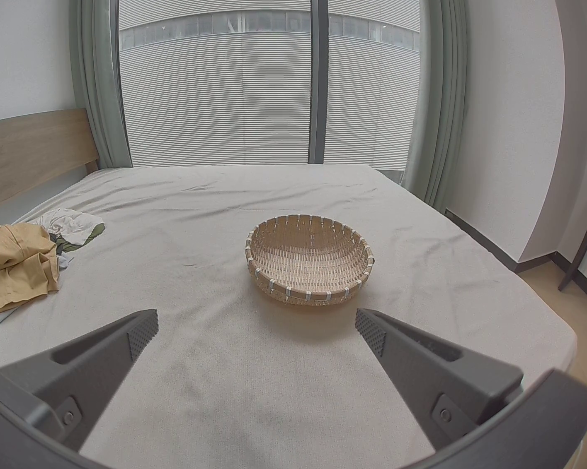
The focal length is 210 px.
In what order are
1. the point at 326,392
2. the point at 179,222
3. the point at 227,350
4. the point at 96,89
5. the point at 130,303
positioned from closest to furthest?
the point at 326,392, the point at 227,350, the point at 130,303, the point at 179,222, the point at 96,89

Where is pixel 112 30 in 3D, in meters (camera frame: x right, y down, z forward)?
(-1.173, -1.365, 0.713)

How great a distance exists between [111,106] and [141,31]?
0.585m

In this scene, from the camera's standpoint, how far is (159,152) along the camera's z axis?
4.160 feet

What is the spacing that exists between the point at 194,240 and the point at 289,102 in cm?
117.3

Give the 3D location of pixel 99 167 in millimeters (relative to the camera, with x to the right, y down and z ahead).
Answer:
(-1421, -458, 1135)

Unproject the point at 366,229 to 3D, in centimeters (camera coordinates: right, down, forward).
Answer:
(23.1, -1.1, 68.2)

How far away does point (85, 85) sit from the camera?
788 millimetres

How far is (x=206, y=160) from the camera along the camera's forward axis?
4.471 feet

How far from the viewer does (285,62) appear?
1133 millimetres

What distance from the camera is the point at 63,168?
0.792 meters

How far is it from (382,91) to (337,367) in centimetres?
154.4

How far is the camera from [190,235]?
589 mm

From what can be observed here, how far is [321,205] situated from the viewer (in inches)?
32.00

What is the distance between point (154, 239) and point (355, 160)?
134.6cm

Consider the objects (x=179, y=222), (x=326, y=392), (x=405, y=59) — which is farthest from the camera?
(x=405, y=59)

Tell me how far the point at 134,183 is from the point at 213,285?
0.895 meters

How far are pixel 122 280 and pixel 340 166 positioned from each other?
51.04 inches

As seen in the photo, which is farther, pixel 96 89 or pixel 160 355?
pixel 96 89

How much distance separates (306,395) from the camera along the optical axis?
27.7cm

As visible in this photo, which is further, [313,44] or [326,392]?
[313,44]

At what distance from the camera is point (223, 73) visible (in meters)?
1.093
